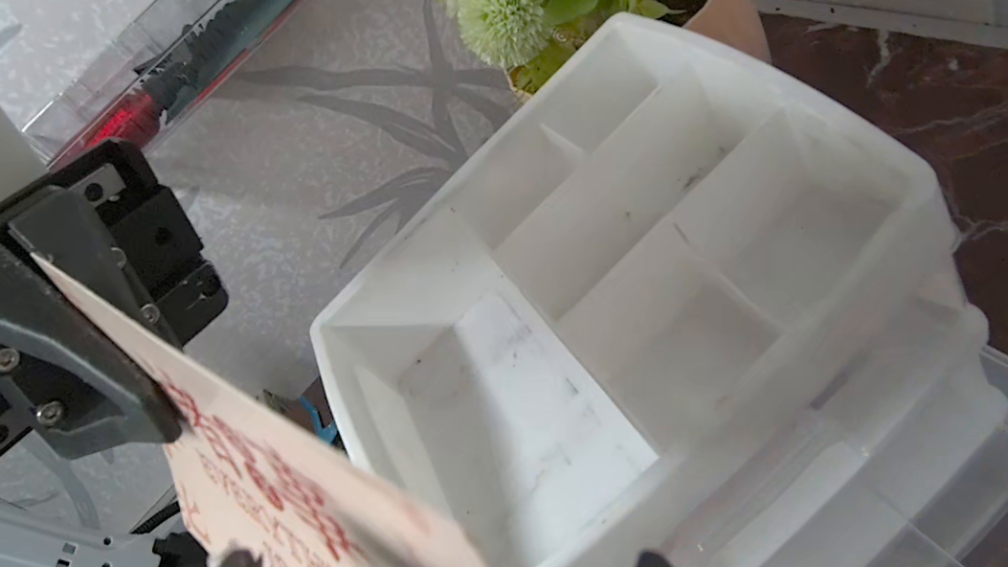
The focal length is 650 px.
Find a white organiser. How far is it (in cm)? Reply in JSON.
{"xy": [679, 245], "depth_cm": 26.9}
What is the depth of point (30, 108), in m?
0.657
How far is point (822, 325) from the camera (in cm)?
23.1
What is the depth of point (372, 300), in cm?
35.8
